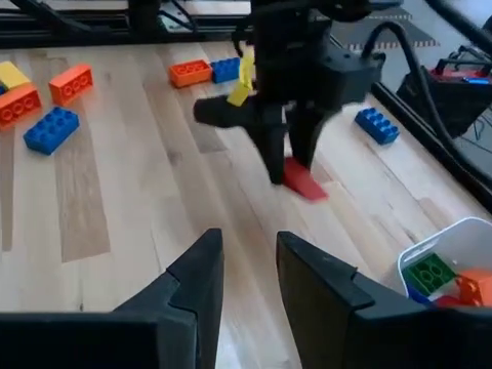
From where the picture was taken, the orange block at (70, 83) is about 46 cm away.
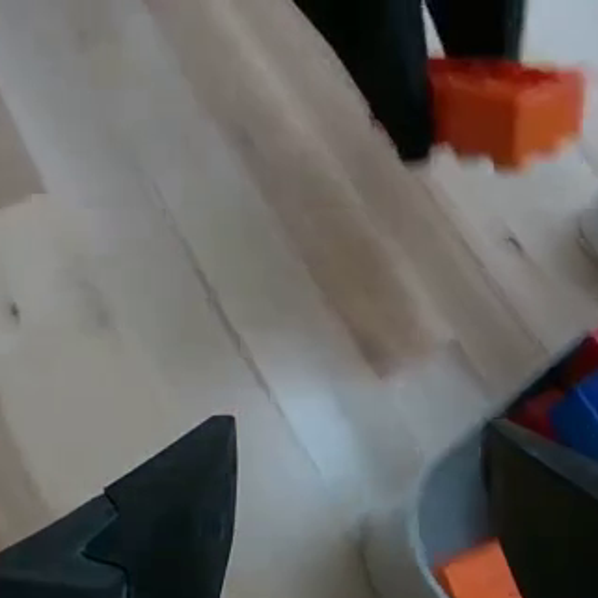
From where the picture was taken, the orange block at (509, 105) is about 17 cm away.
